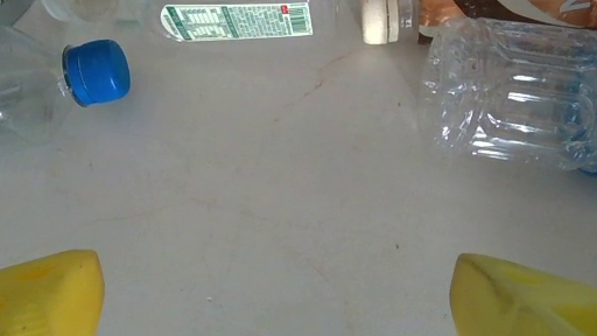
> Which side of the blue-capped bottle at column 5, row 82 would you tap to send it toward the middle of the picture, right or left?
Options: right | left
left
> Is the blue-capped bottle at column 5, row 82 more or less of a hazard to an arm working on the right side of the view than to one on the left?
Options: less | more
less
